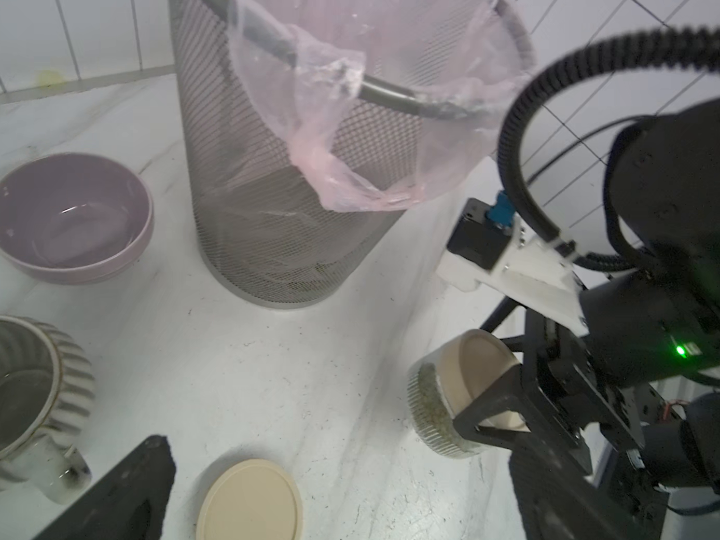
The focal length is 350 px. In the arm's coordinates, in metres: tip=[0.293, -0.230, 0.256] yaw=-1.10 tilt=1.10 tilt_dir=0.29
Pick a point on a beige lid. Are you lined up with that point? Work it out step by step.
Beige lid: pixel (248, 529)
Where the gripper would land, going straight down: (238, 487)
Error right in the picture ≈ 0.011 m
Error up in the picture ≈ -0.025 m
Picture right, in the arm's axes = (cos(yaw), sin(yaw)) = (cos(-1.10), sin(-1.10)) = (0.454, -0.891)
Picture up, in the arm's axes = (-sin(yaw), cos(yaw)) = (0.891, 0.454)
Move = error right · picture right + error up · picture up = 0.011 · (0.454, -0.891) + (-0.025) · (0.891, 0.454) = (-0.017, -0.021) m
New position = tip + move = (0.293, -0.230) + (-0.017, -0.021) = (0.276, -0.251) m
Distance to move = √((-0.017)² + (-0.021)²) = 0.027 m
Lined up (within 0.02 m)? 0.027 ≥ 0.02, so no
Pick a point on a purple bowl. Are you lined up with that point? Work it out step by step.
Purple bowl: pixel (68, 211)
Where the gripper would land, going straight down: (238, 487)
Error right in the picture ≈ -0.185 m
Error up in the picture ≈ 0.202 m
Picture right, in the arm's axes = (cos(yaw), sin(yaw)) = (cos(-1.10), sin(-1.10)) = (0.454, -0.891)
Picture up, in the arm's axes = (-sin(yaw), cos(yaw)) = (0.891, 0.454)
Move = error right · picture right + error up · picture up = -0.185 · (0.454, -0.891) + 0.202 · (0.891, 0.454) = (0.096, 0.257) m
New position = tip + move = (0.293, -0.230) + (0.096, 0.257) = (0.389, 0.027) m
Distance to move = √(0.096² + 0.257²) = 0.274 m
Lined up (within 0.02 m)? 0.274 ≥ 0.02, so no
